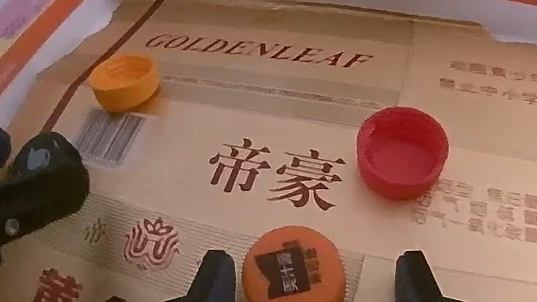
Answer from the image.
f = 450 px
Reading the image line by line, starting at the top like a page of text, which of the orange cap at pixel 292,272 or the red cap at pixel 400,141 comes earlier?
The red cap
If a person described the orange cap at pixel 292,272 as being to the left of the red cap at pixel 400,141 here, did they get it right?
Yes
If the orange cap at pixel 292,272 and the red cap at pixel 400,141 were packed into a tray keeping their left-to-right order from the photo, which end would the red cap at pixel 400,141 go in, right or left?
Right
If the photo is rotated 90 degrees clockwise, which ends up farther right: the orange cap at pixel 292,272 or the red cap at pixel 400,141?
The red cap
